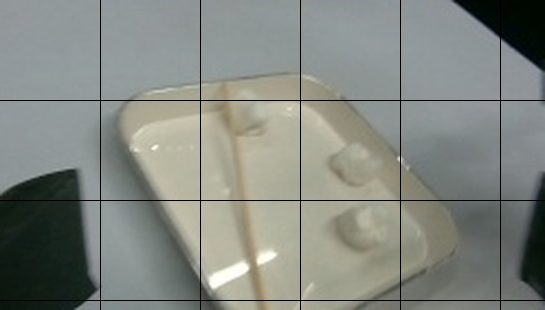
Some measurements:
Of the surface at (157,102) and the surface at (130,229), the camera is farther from the surface at (157,102).
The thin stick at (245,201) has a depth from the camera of 24.4 centimetres.
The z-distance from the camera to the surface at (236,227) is 23.2 centimetres.
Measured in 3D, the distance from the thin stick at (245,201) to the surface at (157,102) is 7.3 centimetres.
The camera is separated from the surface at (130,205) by 22.2 centimetres.
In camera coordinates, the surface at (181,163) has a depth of 25.0 centimetres.
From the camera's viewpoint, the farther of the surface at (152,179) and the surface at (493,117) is the surface at (493,117).
